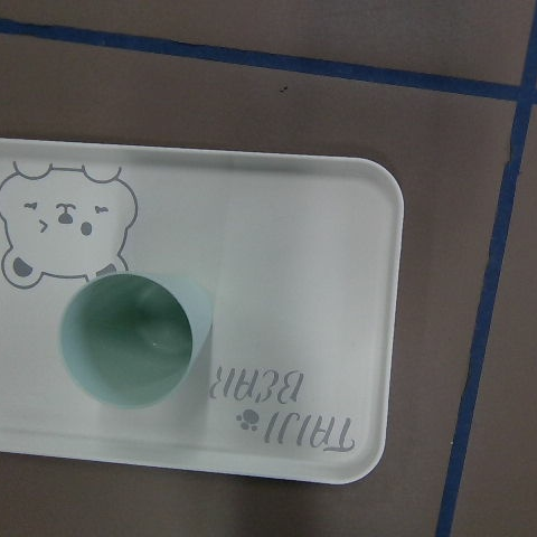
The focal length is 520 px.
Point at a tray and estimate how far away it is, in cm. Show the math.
Position in the image: (308, 257)
Edges: (164, 466), (182, 149)
Apparent size = √((182 - 164)² + (466 - 149)²) = 318 px
Physical size ≈ 22.3 cm
Distance = focal length · physical size / apparent size = 520 · 22.3 / 318 = 36.5 cm
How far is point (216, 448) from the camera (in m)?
0.37
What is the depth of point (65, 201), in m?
0.36
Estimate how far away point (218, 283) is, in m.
0.36
